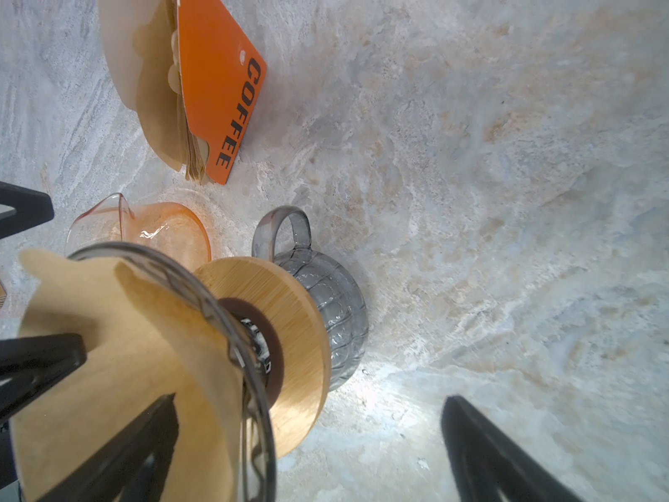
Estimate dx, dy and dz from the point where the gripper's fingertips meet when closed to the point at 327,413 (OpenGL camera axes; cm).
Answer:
(0.2, -8.3, -15.2)

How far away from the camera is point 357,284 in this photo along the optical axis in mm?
218

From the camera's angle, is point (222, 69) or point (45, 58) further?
point (45, 58)

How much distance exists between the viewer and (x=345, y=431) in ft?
0.792

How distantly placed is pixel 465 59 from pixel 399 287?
16.2cm

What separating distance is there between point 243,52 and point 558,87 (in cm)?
22.3

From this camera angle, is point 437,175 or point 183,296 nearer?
point 183,296

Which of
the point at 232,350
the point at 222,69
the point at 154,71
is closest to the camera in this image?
the point at 232,350

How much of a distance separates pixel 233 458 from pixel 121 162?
36.6cm

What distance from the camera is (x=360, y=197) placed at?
233mm

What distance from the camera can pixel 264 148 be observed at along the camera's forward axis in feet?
0.847

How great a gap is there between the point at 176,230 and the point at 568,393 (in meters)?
0.353

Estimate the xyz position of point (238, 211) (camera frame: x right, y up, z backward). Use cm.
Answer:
(-9.5, 3.6, -26.8)

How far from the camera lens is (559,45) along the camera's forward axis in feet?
0.637

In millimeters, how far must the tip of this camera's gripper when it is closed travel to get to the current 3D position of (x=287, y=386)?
44

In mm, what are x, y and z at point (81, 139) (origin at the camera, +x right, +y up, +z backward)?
(-325, 134, -335)

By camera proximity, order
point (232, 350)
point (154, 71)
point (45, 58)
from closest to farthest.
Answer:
point (232, 350) < point (154, 71) < point (45, 58)

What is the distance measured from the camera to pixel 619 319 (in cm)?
19.0

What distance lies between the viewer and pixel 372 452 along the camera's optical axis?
9.27 inches

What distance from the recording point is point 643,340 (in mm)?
187

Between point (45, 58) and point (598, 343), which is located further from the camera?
point (45, 58)

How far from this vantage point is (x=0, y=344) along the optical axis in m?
0.079

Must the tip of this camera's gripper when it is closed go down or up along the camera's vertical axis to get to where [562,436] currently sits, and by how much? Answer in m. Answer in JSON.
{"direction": "down", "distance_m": 0.064}

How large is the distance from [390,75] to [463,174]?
0.092 meters

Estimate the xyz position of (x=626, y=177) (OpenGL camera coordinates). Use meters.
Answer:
(0.176, 0.042, -0.187)

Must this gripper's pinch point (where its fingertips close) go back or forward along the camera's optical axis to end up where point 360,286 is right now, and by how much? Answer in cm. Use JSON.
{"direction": "forward", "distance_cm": 14.1}

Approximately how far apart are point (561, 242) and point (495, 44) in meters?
0.133
